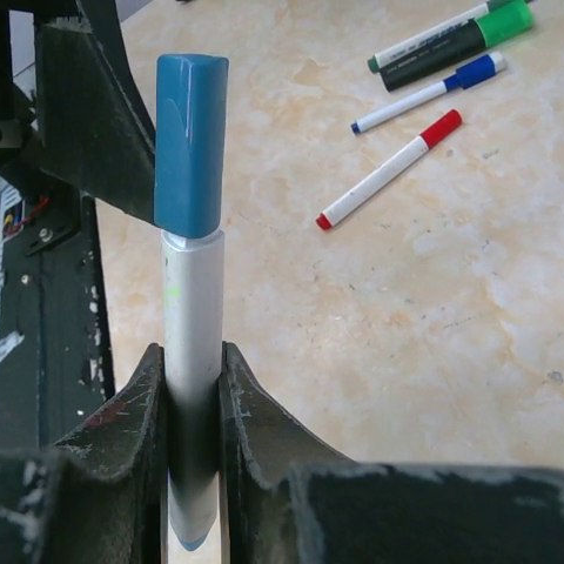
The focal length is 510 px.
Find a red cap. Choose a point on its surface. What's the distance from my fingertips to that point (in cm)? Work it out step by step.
Where the fingertips would meet: at (199, 356), depth ≈ 14.9 cm
Red cap: at (449, 122), depth ≈ 35.1 cm
Ahead = object depth - fingertip depth = 35.1 - 14.9 = 20.2 cm
Right of the fingertips ≈ 16.9 cm
Down from the fingertips ≈ -13.4 cm
Straight-line distance = sqrt(ahead^2 + right^2 + down^2) = sqrt(20.2^2 + 16.9^2 + (-13.4)^2) = 29.6 cm
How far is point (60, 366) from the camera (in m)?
0.430
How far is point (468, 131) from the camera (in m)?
0.351
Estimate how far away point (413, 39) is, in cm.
40.4
